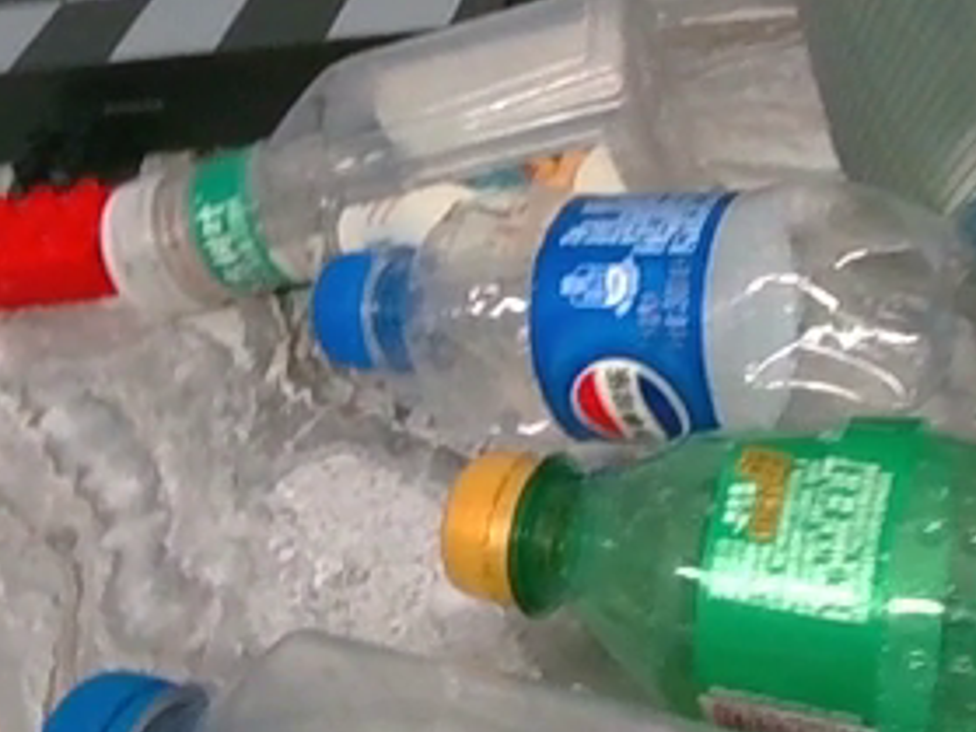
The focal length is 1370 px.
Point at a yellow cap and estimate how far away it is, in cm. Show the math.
Location: (484, 506)
Opposite edges: (474, 598), (499, 453)
Span in pixels = √((499 - 474)² + (598 - 453)²) = 147 px
True span ≈ 2.8 cm
Distance = focal length · true span / span in pixels = 1370 · 2.8 / 147 = 26.1 cm
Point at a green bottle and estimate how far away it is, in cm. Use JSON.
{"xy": [904, 600], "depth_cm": 21.6}
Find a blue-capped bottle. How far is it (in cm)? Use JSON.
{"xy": [554, 320], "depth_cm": 29.3}
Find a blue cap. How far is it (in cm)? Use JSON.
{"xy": [103, 716], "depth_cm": 25.1}
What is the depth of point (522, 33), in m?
0.352
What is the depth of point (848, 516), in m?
0.224
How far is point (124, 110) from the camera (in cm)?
45.2
